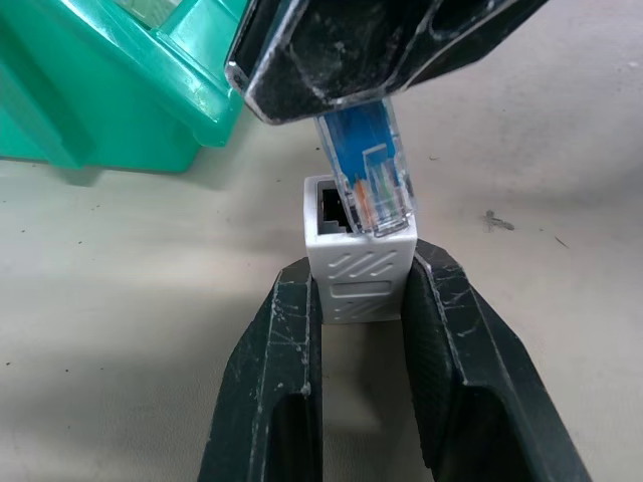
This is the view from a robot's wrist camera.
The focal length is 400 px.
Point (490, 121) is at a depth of 12.9 cm.
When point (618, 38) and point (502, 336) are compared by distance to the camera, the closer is point (502, 336).
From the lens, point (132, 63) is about 8.9 cm away.
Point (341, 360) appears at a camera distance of 8.9 cm.
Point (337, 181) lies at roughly 7.0 cm from the camera.
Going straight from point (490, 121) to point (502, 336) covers 8.8 cm.
